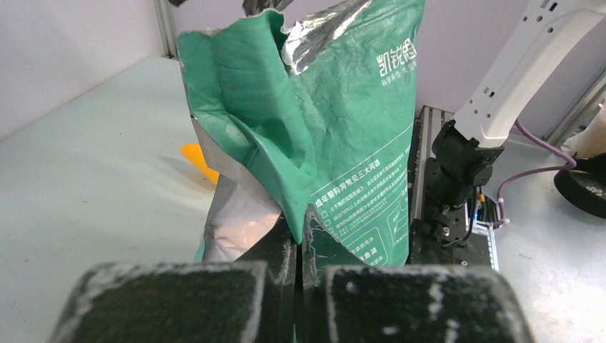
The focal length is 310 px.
| more remote of pixel (517, 163) and pixel (424, 240) | pixel (517, 163) |
| pixel (244, 51) camera depth | 77mm |
| nearer to lens (pixel (527, 31) / pixel (569, 282)) | pixel (527, 31) |
| greater camera distance (pixel (555, 316), pixel (128, 160)) | pixel (128, 160) |
| direct distance pixel (527, 31)–pixel (244, 51) | 397mm |
| Euclidean distance pixel (517, 163) to pixel (424, 240) | 340mm |
